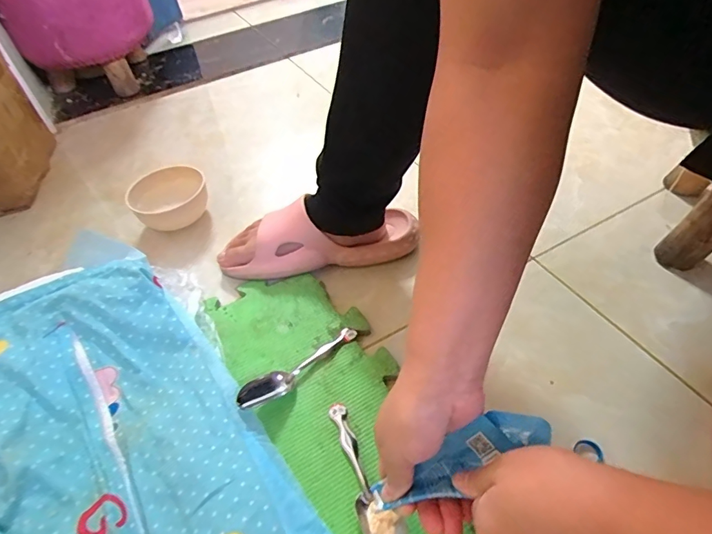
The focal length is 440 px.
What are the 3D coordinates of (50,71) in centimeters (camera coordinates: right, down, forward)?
(-66.5, -42.6, 96.1)

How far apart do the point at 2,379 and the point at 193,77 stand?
0.824 m

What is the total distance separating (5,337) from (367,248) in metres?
0.395

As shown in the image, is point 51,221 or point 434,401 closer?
point 434,401

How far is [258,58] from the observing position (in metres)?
1.042

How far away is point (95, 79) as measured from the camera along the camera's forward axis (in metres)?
1.025

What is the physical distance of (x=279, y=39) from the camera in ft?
3.623

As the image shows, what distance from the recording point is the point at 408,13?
1.305 ft

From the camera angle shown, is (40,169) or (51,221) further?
(40,169)

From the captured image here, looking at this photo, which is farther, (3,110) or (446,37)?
(3,110)

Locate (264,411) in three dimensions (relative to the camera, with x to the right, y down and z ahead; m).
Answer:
(-0.089, 0.141, 0.431)

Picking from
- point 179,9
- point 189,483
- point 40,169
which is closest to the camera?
point 189,483

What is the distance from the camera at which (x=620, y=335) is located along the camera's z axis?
18.82 inches

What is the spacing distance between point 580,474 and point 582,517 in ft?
0.062

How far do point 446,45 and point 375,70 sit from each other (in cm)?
16.5

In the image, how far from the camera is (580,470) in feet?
0.721

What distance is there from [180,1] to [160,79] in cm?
32.6

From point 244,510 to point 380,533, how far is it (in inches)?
4.22

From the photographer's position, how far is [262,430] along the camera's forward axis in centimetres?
41.4

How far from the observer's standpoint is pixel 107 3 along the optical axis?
0.854 meters

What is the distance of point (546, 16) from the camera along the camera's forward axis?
0.233m

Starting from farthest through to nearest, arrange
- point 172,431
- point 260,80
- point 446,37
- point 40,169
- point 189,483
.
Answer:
point 260,80 → point 40,169 → point 172,431 → point 189,483 → point 446,37

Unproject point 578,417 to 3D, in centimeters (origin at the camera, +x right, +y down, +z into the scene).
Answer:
(21.1, 14.3, 41.8)
